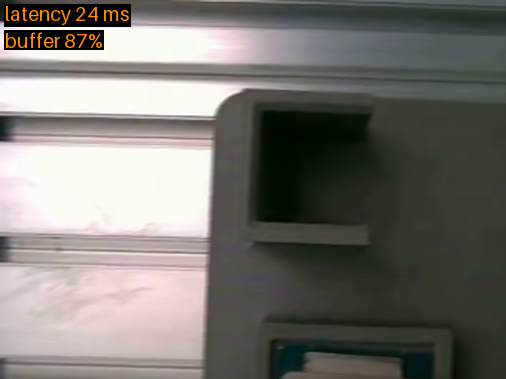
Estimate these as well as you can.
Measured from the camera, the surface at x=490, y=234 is 0.170 m away.
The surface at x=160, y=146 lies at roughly 0.193 m from the camera.
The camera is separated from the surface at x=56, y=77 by 0.200 m.
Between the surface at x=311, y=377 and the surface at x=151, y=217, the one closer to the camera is the surface at x=311, y=377.
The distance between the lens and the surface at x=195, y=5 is 0.196 m.
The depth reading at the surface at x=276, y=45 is 0.191 m.
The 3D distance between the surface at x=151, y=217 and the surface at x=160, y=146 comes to 0.024 m.
